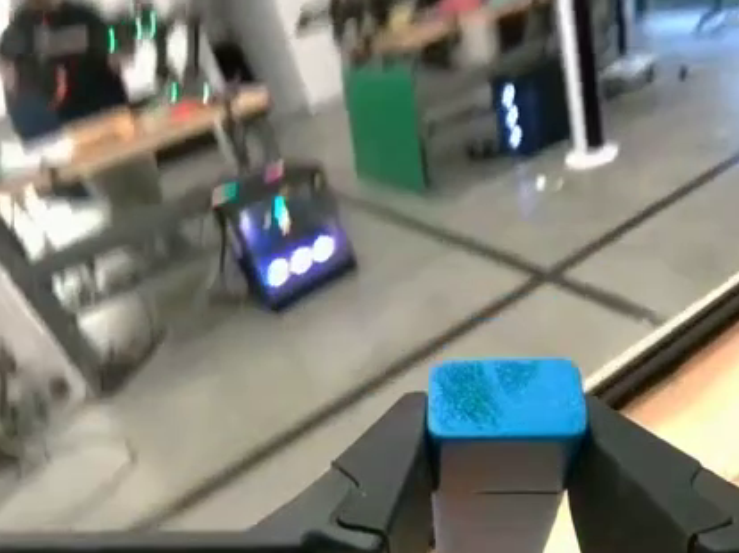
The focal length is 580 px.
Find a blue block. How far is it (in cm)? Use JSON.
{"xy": [497, 398], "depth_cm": 9.5}
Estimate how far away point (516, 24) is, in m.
3.476
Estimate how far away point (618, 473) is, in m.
0.077
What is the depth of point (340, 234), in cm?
268.9
